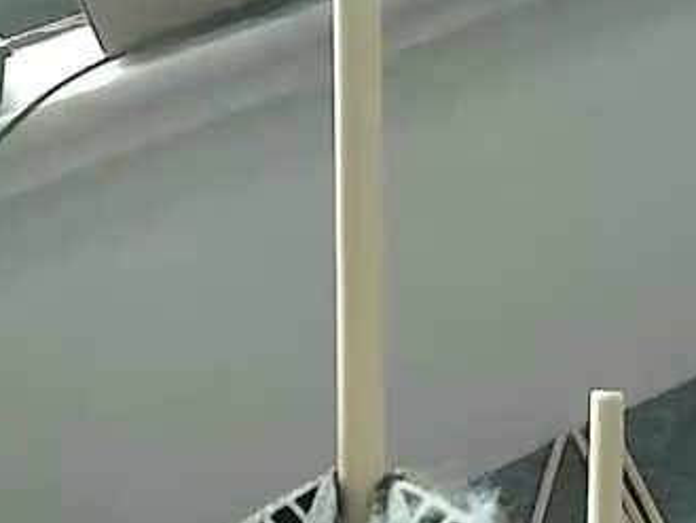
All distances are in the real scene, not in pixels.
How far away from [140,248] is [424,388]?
0.180 meters

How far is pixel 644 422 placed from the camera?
1.786ft

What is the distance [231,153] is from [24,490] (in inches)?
8.06

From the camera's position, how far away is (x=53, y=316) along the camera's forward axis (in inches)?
18.50

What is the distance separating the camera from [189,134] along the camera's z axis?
1.494 ft

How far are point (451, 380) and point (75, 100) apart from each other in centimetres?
25.4

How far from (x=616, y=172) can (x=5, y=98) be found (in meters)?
0.316

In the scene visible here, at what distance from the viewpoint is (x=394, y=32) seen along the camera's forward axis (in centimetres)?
45.9

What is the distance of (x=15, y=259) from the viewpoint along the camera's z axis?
453 millimetres

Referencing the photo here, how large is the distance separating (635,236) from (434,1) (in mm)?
191

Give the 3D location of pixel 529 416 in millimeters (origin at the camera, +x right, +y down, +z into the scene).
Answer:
(111, 94, 576)

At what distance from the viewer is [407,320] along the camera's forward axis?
0.526 meters

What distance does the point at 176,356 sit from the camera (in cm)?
49.7

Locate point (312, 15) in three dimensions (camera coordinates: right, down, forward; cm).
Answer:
(-1.6, -10.9, 44.2)

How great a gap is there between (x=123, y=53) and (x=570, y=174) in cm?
24.2

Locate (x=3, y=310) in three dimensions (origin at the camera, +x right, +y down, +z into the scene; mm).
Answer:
(-162, 23, 460)

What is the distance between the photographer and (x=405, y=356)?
0.533 m

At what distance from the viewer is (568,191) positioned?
532 millimetres
